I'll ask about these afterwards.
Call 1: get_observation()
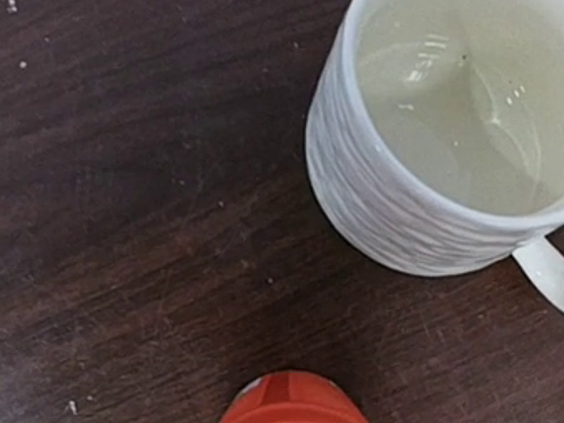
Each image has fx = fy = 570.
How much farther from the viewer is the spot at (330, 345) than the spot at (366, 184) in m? approx. 0.06 m
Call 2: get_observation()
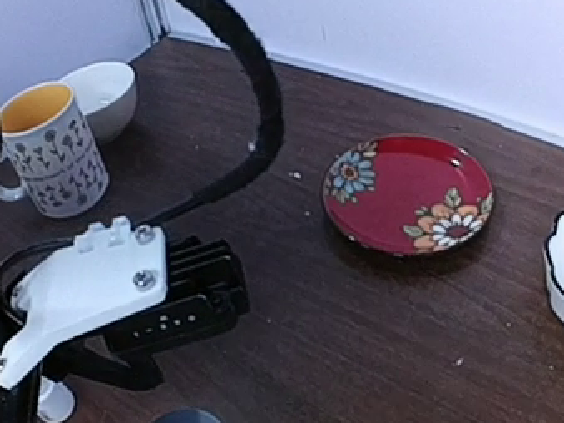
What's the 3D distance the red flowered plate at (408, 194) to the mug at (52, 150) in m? approx. 0.34 m
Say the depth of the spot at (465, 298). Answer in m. approx. 0.44 m
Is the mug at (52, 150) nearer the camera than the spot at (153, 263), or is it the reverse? the spot at (153, 263)
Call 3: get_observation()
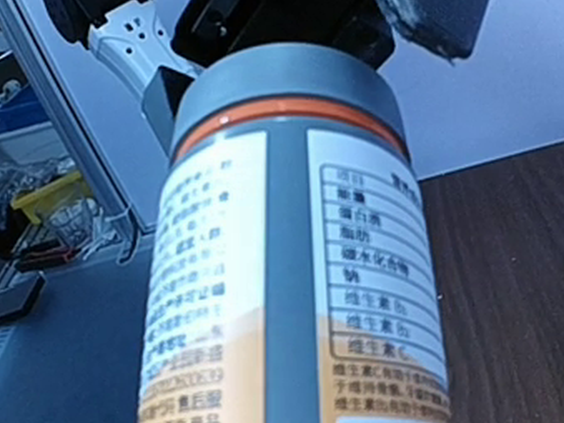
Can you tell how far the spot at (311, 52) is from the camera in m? approx. 0.10 m
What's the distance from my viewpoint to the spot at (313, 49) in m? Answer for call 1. approx. 0.24 m
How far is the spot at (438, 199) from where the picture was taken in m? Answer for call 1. approx. 0.14 m
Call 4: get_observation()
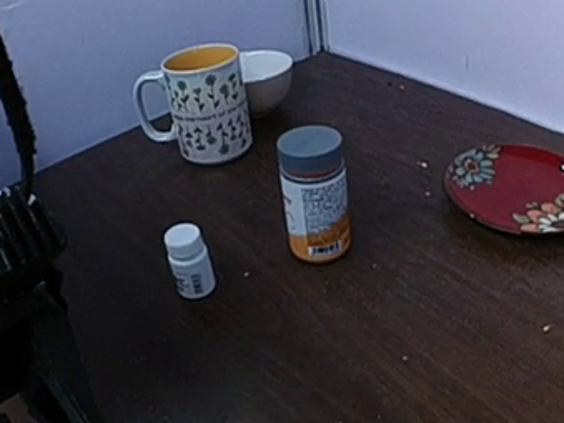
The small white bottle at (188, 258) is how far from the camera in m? approx. 0.44 m
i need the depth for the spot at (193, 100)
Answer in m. approx. 0.59 m
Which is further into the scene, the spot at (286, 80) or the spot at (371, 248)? the spot at (286, 80)
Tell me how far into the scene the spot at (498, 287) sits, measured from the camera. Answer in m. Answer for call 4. approx. 0.43 m
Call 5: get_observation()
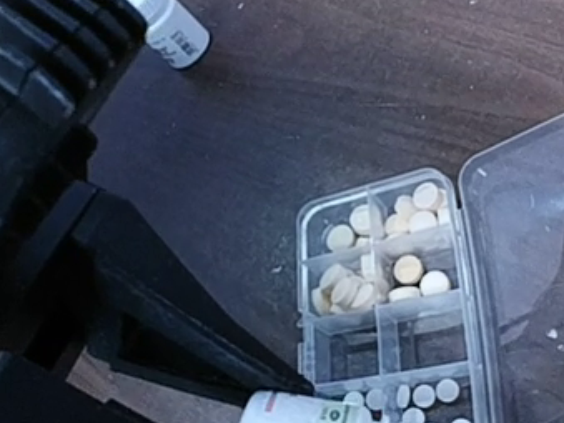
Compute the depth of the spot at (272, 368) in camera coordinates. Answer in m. approx. 0.15 m
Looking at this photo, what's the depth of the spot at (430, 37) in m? approx. 0.26 m
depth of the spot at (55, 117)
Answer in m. approx. 0.07 m
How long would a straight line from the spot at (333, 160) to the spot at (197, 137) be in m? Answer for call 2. approx. 0.16 m
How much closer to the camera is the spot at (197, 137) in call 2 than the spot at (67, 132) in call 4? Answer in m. 0.13 m
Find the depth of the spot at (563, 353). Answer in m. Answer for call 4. approx. 0.37 m
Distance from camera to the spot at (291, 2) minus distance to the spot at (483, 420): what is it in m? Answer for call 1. approx. 0.03 m
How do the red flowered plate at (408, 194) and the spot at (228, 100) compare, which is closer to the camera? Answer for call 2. the red flowered plate at (408, 194)
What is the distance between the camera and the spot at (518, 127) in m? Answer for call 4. approx. 0.65 m
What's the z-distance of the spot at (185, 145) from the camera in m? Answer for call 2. approx. 0.63 m
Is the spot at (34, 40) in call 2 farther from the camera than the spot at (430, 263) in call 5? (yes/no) yes
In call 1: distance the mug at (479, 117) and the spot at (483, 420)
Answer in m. approx. 0.12 m
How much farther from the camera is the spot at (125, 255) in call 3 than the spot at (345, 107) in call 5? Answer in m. 0.50 m
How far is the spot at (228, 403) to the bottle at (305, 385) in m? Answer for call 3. approx. 0.01 m
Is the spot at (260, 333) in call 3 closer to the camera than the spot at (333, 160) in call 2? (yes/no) yes
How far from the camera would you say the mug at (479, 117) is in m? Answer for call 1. approx. 0.22 m
